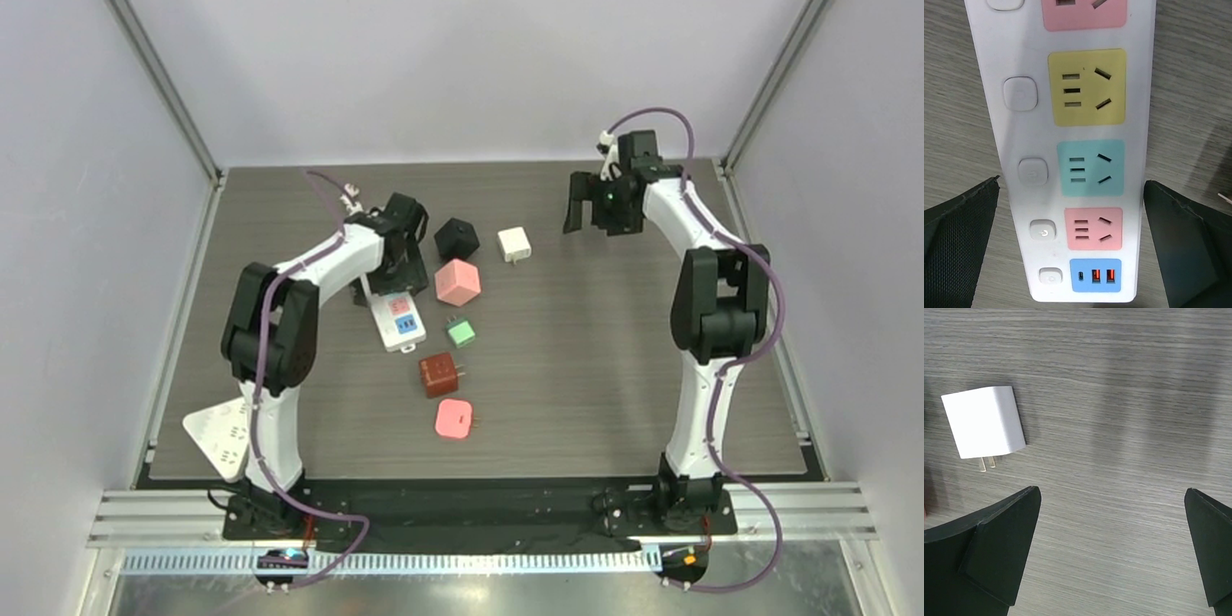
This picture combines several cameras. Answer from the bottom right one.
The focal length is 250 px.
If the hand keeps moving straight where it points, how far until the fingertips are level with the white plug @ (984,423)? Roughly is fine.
Approximately 7cm.
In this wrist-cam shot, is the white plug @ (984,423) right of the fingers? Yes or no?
No.
